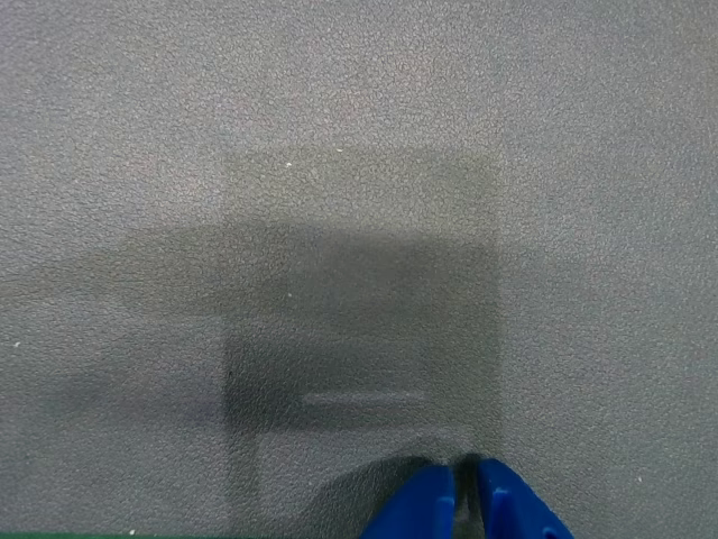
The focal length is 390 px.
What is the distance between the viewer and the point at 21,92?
0.082 meters

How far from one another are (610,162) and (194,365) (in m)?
0.108

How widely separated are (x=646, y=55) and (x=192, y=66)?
108 millimetres

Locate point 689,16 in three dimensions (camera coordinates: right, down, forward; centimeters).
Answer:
(8.5, -6.6, 9.5)

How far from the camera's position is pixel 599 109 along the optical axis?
0.093 m

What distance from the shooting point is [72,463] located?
0.276ft

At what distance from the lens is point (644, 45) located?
0.310 feet

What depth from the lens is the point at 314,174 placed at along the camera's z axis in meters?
0.087

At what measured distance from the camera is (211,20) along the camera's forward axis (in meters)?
0.086

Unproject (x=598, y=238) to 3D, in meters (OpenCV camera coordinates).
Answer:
(0.058, -0.009, 0.094)

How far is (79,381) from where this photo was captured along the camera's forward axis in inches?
3.30

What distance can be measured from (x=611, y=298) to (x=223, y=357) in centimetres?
9.2

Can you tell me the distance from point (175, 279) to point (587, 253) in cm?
9.5

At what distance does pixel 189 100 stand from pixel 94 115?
2.0cm

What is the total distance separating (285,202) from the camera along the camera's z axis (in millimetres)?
87

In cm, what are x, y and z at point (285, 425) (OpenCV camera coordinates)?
(-1.6, 3.4, 8.8)

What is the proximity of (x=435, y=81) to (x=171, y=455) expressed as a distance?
0.103 meters

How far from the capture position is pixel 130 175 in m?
0.084
